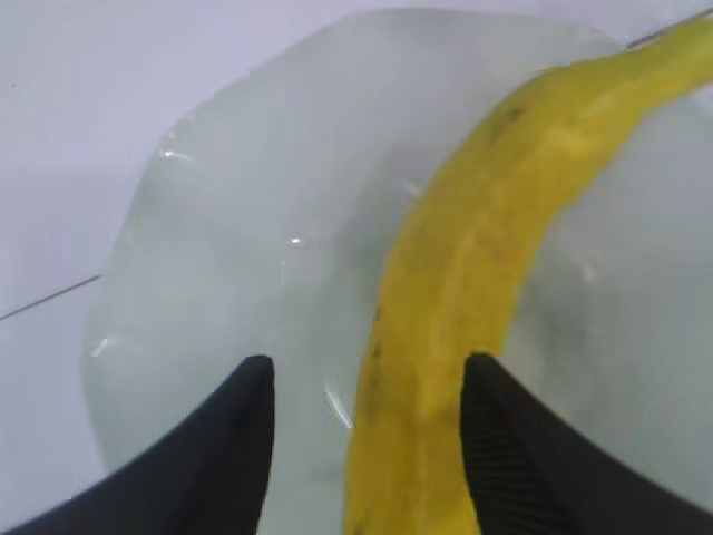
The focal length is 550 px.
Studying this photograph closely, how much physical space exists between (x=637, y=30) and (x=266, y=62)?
16.2 centimetres

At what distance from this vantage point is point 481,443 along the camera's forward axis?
0.103 meters

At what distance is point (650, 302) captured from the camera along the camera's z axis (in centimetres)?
19.8

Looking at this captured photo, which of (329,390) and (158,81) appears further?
(158,81)

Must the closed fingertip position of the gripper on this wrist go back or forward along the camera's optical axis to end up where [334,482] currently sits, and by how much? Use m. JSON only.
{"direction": "forward", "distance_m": 0.074}

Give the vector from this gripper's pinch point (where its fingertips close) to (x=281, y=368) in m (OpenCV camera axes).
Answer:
(-0.031, 0.014, 0.089)

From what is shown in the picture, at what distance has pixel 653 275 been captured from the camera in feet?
0.652

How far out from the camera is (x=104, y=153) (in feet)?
0.839

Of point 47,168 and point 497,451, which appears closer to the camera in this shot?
point 497,451

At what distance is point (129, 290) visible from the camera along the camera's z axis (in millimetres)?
220

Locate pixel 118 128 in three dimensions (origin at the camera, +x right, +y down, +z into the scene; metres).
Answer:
(-0.111, -0.056, 0.259)

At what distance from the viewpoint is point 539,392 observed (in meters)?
0.195

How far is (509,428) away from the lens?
8.8cm

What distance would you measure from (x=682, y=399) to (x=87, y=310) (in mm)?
232

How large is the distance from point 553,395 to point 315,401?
0.085m

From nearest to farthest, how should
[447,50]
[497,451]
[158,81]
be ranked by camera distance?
[497,451] → [447,50] → [158,81]

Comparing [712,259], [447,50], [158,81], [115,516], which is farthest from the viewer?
[158,81]

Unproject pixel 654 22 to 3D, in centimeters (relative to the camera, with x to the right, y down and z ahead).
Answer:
(12.6, -9.5, 23.3)

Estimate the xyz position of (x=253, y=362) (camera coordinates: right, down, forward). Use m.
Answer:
(-0.021, 0.023, 0.112)

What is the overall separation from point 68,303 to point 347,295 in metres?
0.120

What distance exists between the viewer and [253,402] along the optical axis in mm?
99

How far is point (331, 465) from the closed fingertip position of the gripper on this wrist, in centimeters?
8.9

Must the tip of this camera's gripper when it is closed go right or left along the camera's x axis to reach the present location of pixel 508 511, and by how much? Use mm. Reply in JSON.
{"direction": "right", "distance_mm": 22}

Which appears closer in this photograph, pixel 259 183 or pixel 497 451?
pixel 497 451

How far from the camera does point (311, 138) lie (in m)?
0.225

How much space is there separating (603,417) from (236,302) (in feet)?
0.456

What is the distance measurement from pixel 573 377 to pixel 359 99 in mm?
134
